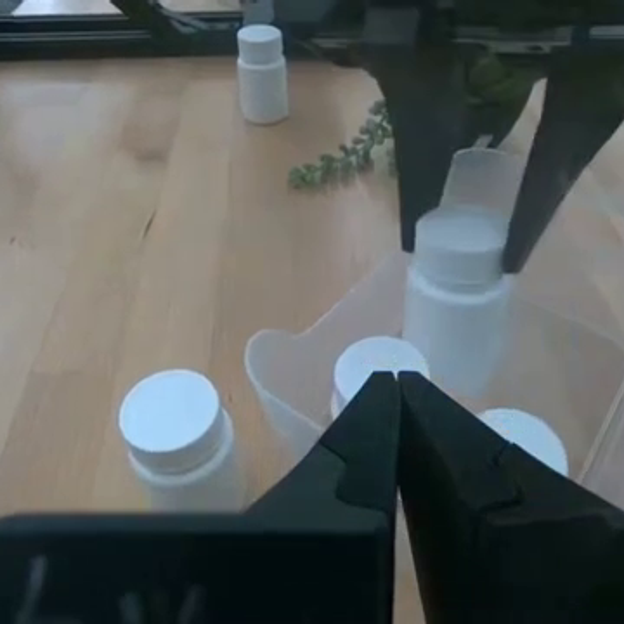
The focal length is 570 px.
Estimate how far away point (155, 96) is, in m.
0.52
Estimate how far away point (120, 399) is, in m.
0.29
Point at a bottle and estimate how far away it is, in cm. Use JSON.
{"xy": [175, 422], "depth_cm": 20.1}
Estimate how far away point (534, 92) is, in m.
0.54
